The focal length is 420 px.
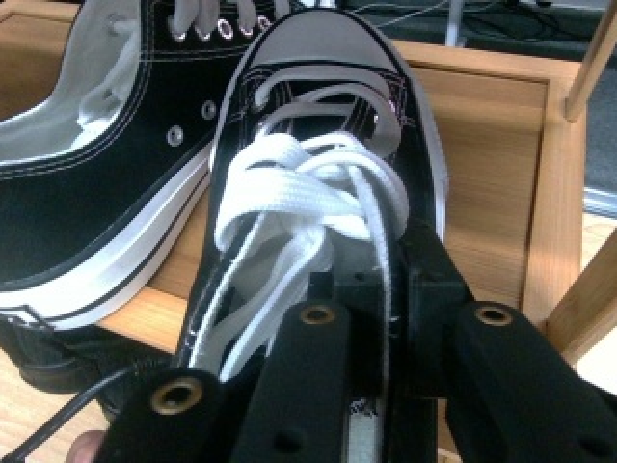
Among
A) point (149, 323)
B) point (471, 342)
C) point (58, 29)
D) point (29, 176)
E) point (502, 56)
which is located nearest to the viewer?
point (471, 342)

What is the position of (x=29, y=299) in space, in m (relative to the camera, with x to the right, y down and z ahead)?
(-0.097, 0.024, 0.153)

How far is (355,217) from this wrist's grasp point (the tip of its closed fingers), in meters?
0.018

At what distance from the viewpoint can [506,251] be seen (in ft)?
0.560

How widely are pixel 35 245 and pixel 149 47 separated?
8.1cm

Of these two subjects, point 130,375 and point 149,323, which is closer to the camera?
point 149,323

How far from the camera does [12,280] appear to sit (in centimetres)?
14.7

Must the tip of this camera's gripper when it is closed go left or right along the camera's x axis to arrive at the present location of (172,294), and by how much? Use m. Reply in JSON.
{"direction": "left", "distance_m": 0.073}

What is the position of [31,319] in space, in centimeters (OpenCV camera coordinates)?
(-10.0, 3.2, 15.9)

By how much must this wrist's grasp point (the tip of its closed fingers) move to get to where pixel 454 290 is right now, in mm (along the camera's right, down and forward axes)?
(10, 4, -36)

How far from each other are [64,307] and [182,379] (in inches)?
4.76

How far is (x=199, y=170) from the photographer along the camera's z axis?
0.636 ft

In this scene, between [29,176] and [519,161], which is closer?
[29,176]

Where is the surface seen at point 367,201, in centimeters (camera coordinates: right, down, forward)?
(1.4, -0.7, 9.6)

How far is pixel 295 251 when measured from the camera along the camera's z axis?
10.4 cm

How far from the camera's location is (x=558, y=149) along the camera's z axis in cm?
19.8

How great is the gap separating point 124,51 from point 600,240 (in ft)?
1.340

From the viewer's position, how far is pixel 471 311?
0.070m

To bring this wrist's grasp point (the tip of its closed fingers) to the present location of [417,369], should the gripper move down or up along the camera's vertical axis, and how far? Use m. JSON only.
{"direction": "down", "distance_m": 0.020}

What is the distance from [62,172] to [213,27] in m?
0.091

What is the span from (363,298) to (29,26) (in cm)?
41.1

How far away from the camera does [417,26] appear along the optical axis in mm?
1660

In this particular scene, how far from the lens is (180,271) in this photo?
0.187 meters

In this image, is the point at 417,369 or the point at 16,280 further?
the point at 16,280

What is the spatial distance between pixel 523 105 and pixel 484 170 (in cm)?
5.7

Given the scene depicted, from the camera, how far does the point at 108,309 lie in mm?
170

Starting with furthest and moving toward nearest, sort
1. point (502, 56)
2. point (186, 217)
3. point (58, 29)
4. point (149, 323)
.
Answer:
point (58, 29) → point (502, 56) → point (186, 217) → point (149, 323)
